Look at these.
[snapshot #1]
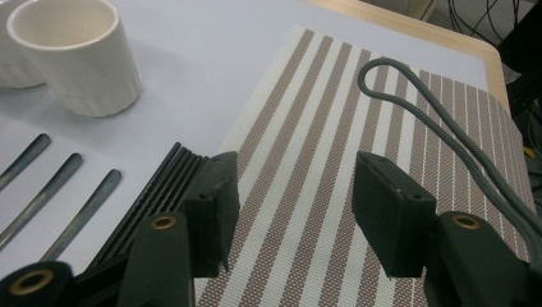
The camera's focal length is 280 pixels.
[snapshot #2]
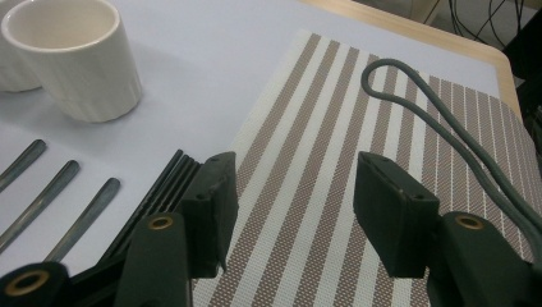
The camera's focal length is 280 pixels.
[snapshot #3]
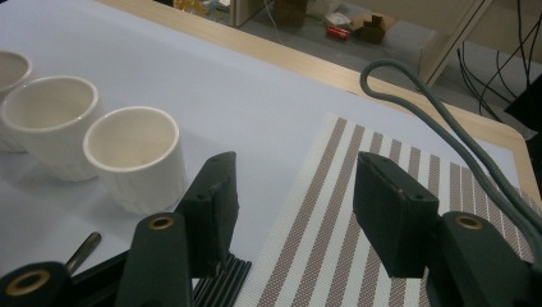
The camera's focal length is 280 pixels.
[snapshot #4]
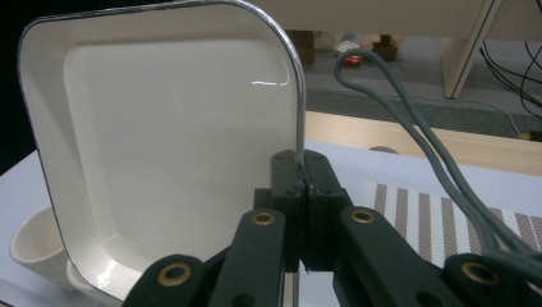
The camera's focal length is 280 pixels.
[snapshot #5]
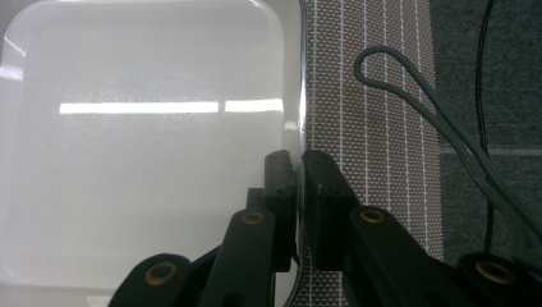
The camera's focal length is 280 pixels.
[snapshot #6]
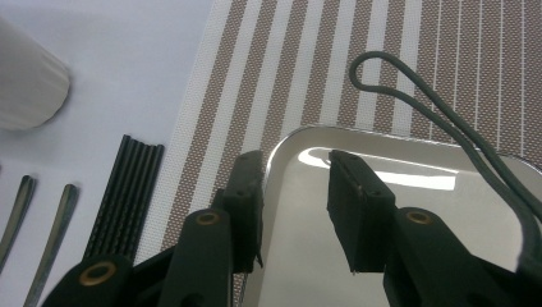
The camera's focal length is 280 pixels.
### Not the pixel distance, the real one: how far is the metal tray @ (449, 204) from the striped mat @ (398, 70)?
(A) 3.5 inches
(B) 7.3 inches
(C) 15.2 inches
A

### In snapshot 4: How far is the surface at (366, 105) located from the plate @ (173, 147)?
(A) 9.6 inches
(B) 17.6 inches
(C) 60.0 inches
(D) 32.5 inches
C

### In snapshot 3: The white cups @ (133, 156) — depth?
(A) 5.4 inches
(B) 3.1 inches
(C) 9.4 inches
C

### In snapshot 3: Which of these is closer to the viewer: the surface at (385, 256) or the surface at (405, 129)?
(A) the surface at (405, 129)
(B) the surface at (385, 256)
B

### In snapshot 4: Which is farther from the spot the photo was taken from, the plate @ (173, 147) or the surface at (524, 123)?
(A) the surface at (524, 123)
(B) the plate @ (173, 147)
A

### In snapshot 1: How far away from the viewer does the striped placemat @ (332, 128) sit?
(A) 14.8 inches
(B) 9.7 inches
B

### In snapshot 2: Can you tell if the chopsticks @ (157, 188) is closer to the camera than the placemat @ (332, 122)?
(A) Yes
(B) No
A

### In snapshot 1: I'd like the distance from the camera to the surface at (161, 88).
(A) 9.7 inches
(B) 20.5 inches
A

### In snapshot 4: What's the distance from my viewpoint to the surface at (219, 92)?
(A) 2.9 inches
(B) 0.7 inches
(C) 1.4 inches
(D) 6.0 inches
D

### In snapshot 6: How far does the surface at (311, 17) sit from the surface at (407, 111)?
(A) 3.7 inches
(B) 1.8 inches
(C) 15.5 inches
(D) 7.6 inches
A

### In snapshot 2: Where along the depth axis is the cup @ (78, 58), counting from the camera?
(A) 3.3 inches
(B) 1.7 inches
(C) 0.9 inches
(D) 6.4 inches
D

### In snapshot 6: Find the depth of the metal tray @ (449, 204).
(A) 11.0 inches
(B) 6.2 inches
B

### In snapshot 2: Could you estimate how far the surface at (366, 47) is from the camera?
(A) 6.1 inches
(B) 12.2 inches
B

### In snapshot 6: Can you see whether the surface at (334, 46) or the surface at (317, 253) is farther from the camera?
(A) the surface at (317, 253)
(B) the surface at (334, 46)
B

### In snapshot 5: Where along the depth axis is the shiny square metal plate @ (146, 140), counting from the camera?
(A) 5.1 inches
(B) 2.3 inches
A

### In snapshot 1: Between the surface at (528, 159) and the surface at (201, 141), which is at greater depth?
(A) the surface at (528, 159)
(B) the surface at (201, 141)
A

